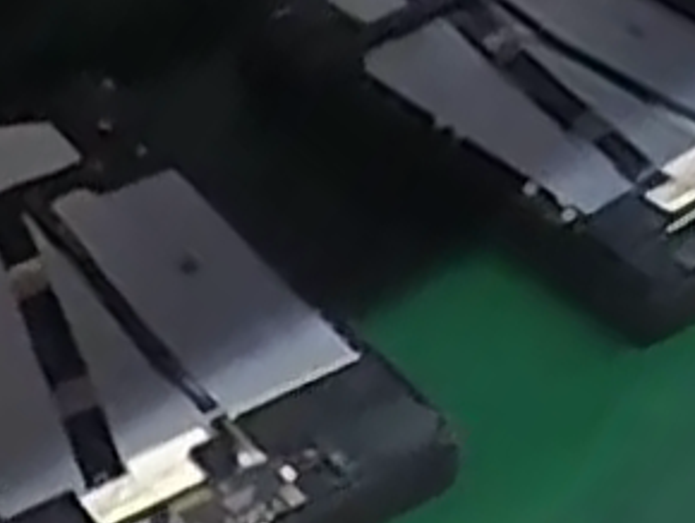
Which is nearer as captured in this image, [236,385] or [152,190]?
[236,385]

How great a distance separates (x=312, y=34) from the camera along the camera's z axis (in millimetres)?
734

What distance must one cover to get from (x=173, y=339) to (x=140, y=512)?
0.274ft

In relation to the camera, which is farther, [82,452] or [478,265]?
[478,265]

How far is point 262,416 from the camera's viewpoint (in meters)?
0.533

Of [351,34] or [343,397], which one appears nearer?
[343,397]

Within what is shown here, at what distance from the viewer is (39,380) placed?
558 mm

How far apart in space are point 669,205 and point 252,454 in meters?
0.198

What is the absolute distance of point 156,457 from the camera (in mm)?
529

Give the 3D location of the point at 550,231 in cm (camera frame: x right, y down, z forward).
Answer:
(7.5, -1.1, 61.7)

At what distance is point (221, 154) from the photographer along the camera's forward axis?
0.660 metres

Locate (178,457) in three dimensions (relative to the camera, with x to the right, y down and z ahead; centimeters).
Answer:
(-5.4, 6.3, 52.9)

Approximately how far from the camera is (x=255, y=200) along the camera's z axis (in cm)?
65.5

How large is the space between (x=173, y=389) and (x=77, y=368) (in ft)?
0.120

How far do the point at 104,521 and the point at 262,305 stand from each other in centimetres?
11.5

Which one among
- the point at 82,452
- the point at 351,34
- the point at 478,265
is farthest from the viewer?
the point at 351,34

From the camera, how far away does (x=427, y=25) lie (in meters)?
0.730

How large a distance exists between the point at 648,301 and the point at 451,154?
10.7cm

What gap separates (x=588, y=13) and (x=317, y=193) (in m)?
0.154

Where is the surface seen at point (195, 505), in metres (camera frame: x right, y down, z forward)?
(-0.047, 0.075, 0.505)

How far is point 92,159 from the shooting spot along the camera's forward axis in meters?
0.646

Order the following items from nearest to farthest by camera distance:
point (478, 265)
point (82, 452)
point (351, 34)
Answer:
point (82, 452), point (478, 265), point (351, 34)

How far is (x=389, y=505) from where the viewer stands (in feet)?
1.725
